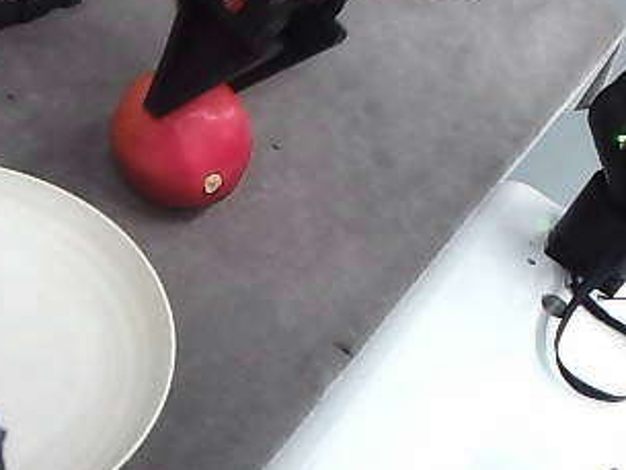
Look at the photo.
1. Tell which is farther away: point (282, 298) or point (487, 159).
point (487, 159)
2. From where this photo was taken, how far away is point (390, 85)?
72.1 cm
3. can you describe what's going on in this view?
a black gripper is reaching down to a round red fruit on a grey surface. a pale round dish sits at the left edge, partly cut off. on the right there's a white surface with some black equipment and a cable.
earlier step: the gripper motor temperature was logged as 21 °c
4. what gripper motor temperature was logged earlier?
21 °c
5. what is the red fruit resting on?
the grey surface
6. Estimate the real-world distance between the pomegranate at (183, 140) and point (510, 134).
32.2 cm
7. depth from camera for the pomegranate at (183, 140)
50.8 cm
